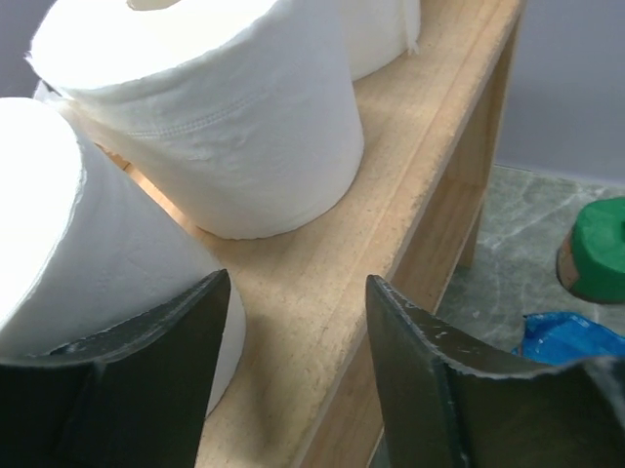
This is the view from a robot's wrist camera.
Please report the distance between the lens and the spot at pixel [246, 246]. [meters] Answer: About 0.195 meters.
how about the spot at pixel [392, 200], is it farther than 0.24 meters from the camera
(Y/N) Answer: N.
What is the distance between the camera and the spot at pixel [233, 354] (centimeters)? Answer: About 16.0 centimeters.
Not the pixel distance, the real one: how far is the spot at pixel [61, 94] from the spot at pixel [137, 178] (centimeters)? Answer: About 11.4 centimeters.
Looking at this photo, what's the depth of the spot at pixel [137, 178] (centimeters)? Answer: About 23.1 centimeters.
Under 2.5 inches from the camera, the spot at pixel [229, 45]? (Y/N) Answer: N.
